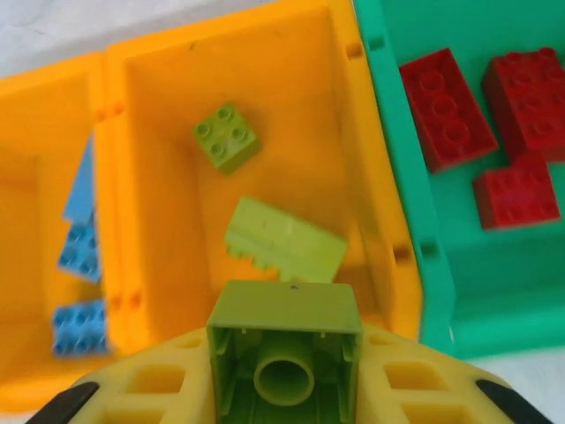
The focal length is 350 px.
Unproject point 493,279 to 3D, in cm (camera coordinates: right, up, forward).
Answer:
(12.3, -3.8, 19.6)

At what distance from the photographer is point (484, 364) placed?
0.194 meters

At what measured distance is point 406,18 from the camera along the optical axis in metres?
0.195

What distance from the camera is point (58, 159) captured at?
0.246 metres

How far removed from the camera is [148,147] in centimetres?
17.3

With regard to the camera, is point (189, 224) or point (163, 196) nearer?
point (163, 196)

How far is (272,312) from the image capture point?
0.250 feet

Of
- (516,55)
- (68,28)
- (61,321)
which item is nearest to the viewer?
(516,55)

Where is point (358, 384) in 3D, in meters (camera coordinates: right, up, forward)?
(0.015, -0.031, 0.062)

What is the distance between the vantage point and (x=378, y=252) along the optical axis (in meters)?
0.157

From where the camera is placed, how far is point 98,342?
20.5 cm

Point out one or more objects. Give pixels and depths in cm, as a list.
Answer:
- lime green lego (284,343): 7.9 cm
- green container (415,221): 13.3 cm

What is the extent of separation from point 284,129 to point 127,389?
19.0cm

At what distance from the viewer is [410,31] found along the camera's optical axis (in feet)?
0.652

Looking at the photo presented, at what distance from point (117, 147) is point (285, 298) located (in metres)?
0.119

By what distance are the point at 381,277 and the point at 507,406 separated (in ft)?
0.346

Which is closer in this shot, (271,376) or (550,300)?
(271,376)

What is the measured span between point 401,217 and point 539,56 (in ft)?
0.451
